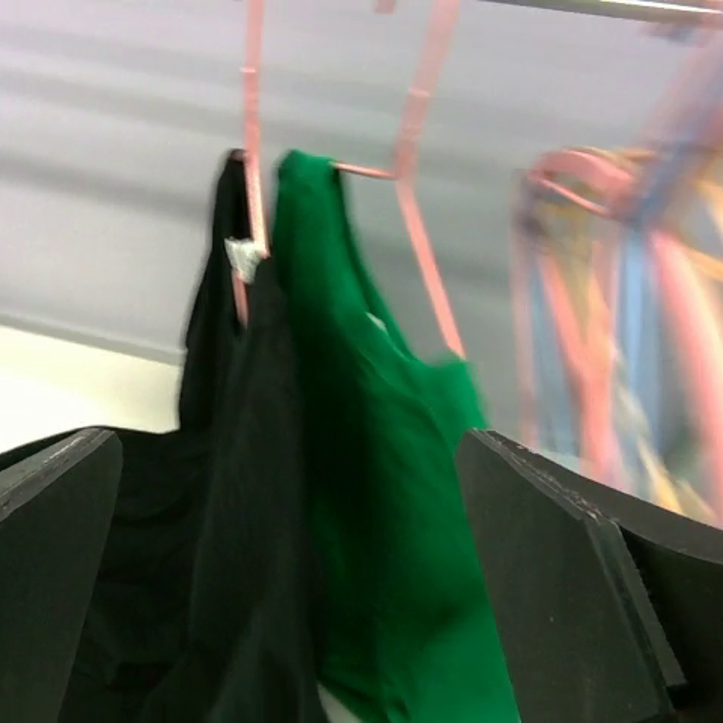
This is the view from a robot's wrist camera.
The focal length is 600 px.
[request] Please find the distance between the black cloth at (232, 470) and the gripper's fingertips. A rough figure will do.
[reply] 16 cm.
